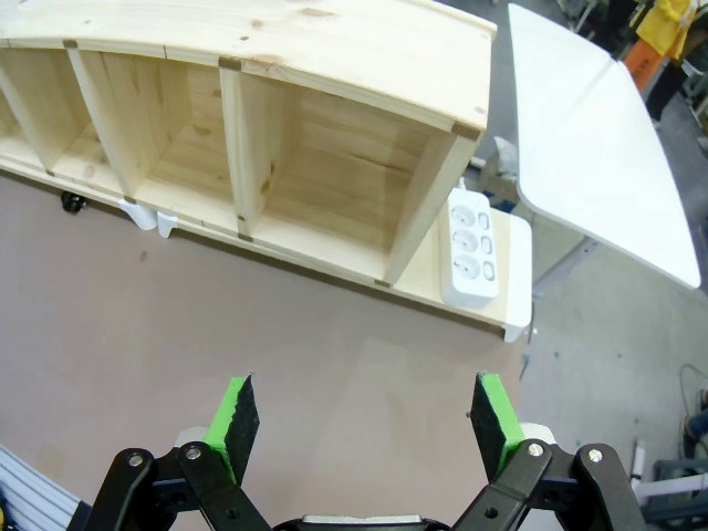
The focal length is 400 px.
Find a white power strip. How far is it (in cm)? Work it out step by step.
Position in the image: (468, 253)
Opposite edges: (440, 248), (495, 246)
Apparent size = √((495 - 440)² + (248 - 246)²) = 55 px
True size ≈ 7.9 cm
Depth = focal length · true size / apparent size = 400 · 7.9 / 55 = 57.5 cm
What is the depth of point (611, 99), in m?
1.073
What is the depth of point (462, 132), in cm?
28.1
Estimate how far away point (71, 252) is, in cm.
51.4
